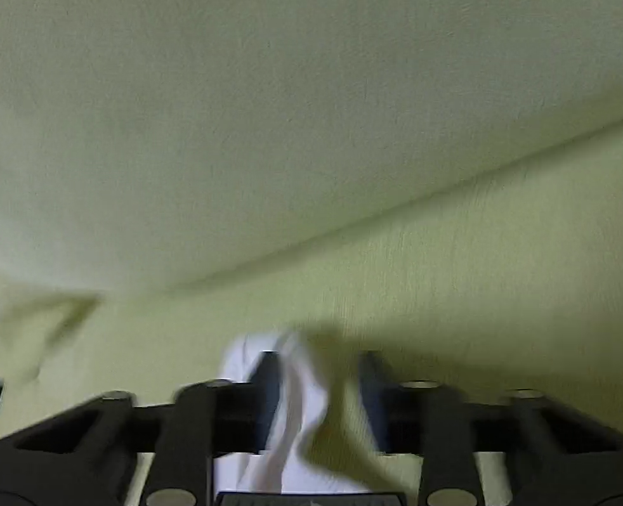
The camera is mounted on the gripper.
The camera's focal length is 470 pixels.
### Camera-to-point at (528,265) range?
Around 13.9 centimeters.

### Which is the more distant of the point at (287,194) and the point at (249,64)?
That's the point at (287,194).

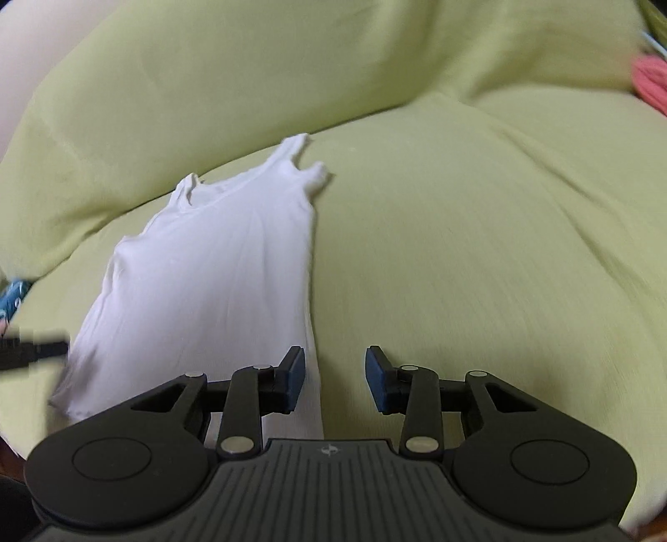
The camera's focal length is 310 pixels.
### Camera-to-point at (399,288) range?
Around 20.8 centimeters.

### Which is the more distant of the point at (239,289) and the point at (306,196)?
That's the point at (306,196).

